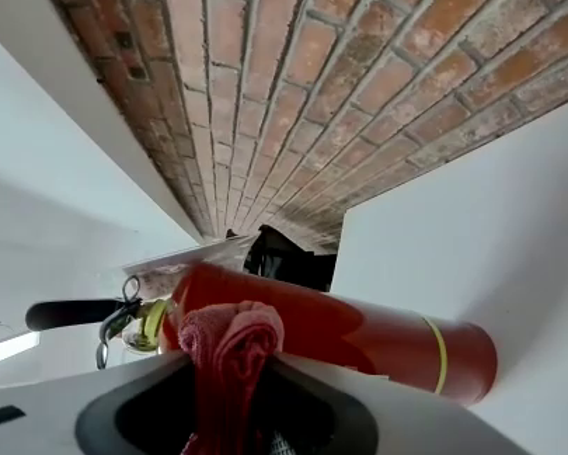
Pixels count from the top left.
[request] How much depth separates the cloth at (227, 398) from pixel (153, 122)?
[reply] 374 millimetres.
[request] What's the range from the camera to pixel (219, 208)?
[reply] 1159 millimetres.
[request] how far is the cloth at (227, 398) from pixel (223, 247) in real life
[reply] 124 millimetres.
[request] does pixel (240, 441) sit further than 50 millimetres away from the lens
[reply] Yes.
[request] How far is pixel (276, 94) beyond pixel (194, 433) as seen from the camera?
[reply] 282 millimetres.
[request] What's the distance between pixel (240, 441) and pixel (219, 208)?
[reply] 1158 millimetres.
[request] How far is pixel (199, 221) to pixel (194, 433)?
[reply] 1716 millimetres.
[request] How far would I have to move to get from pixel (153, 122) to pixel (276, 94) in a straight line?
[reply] 332 millimetres.
